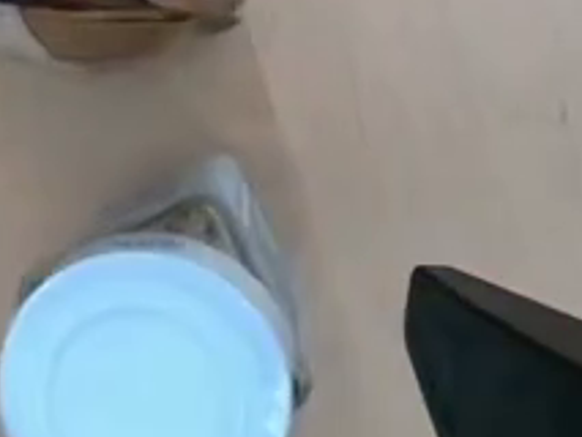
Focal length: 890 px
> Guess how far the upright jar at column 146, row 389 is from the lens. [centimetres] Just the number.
13.2
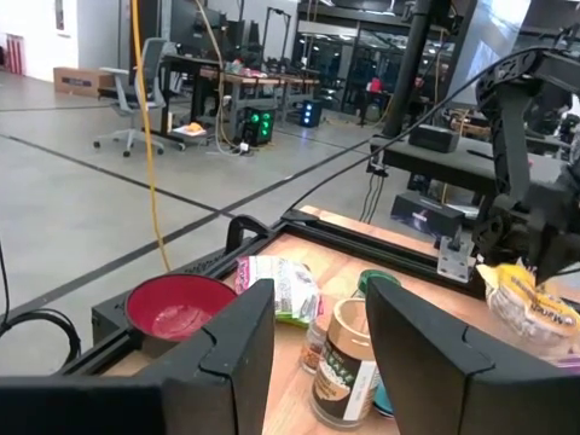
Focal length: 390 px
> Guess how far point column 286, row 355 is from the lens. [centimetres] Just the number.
43.5
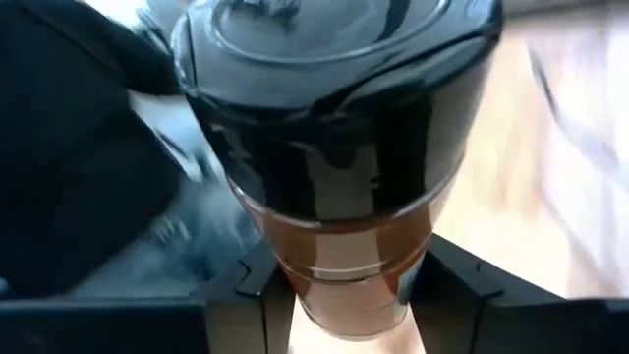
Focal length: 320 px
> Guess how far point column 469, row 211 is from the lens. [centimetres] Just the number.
24.1
